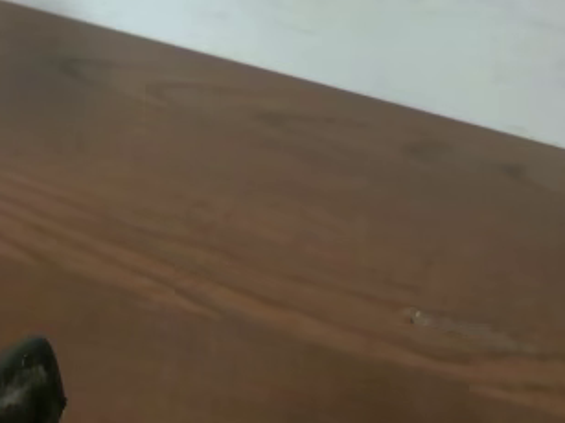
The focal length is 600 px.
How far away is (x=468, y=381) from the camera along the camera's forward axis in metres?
0.32

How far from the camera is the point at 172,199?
0.42 m

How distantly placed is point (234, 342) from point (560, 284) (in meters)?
0.23

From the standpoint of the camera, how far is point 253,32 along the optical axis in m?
0.61

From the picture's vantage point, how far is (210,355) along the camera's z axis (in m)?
0.32

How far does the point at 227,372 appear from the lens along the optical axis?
307 millimetres

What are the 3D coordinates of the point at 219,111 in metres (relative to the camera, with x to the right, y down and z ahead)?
(-0.054, -0.089, 0.536)

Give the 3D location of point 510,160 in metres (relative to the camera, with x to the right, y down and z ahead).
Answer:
(0.216, -0.047, 0.542)

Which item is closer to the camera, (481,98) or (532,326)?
(532,326)

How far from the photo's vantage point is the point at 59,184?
41.6 centimetres

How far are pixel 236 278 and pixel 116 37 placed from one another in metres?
0.38

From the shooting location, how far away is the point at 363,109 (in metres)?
0.58

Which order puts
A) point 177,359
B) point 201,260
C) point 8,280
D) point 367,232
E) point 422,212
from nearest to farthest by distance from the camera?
1. point 177,359
2. point 8,280
3. point 201,260
4. point 367,232
5. point 422,212

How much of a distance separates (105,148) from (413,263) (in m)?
0.24

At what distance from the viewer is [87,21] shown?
0.66 m

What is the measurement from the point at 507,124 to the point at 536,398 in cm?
34.7

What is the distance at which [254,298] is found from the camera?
35.1cm

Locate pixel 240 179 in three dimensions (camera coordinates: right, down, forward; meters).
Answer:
(-0.030, -0.024, 0.451)

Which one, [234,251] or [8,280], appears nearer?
[8,280]

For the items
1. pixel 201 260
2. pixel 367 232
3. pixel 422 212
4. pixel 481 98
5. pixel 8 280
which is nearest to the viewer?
pixel 8 280

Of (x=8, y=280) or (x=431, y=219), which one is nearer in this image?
(x=8, y=280)

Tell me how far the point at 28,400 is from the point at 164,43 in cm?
59.9

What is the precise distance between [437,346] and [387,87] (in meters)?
0.34
